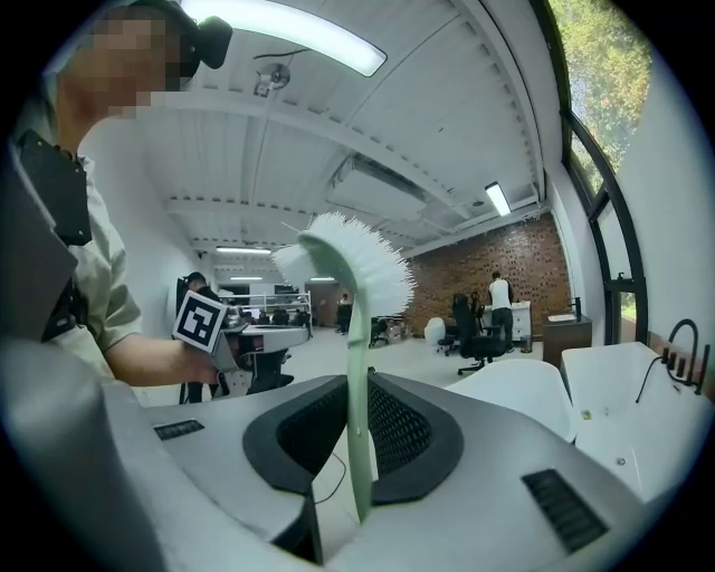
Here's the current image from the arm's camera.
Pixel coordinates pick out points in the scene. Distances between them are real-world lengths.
point (394, 333)–point (264, 217) distance: 4.9 m
deeper of point (264, 217) and point (330, 165): point (264, 217)
measured depth of point (264, 168): 2.2 m
point (449, 269) camera depth: 4.6 m
measured depth of point (502, 246): 3.4 m
nearer to lens (point (394, 333) / point (331, 182)): point (331, 182)
distance from point (330, 165) to point (331, 182): 0.3 m
